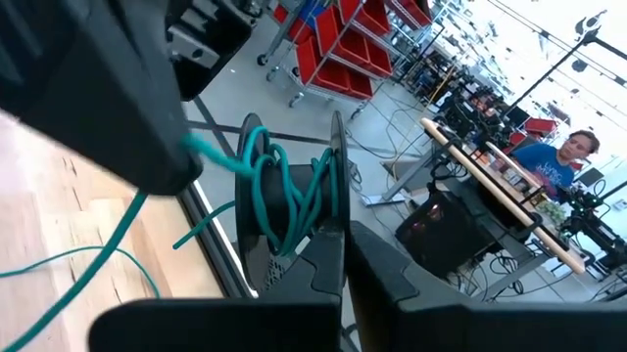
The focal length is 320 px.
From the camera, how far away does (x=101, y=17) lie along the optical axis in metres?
0.069

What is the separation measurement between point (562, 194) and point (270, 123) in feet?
6.703

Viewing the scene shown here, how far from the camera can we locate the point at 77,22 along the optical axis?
0.210ft

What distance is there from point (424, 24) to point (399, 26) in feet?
1.004

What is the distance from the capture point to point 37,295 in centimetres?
25.4

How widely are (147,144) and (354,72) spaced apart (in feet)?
11.666

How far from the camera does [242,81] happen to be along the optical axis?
108.50 inches

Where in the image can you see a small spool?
[294,200]

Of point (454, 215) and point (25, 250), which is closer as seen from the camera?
point (25, 250)

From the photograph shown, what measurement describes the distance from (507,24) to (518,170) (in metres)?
3.422

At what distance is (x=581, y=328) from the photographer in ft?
0.117

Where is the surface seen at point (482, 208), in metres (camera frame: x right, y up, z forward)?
(1.120, -0.209, 2.104)

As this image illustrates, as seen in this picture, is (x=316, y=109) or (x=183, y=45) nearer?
(x=183, y=45)

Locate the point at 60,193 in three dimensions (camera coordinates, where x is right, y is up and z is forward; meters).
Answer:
(-0.265, -0.016, 0.325)

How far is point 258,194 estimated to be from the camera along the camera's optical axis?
0.360ft

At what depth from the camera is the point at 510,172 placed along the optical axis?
81.35 inches

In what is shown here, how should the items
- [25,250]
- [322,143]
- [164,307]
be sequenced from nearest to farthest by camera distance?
1. [164,307]
2. [25,250]
3. [322,143]

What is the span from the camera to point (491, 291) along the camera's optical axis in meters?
2.164
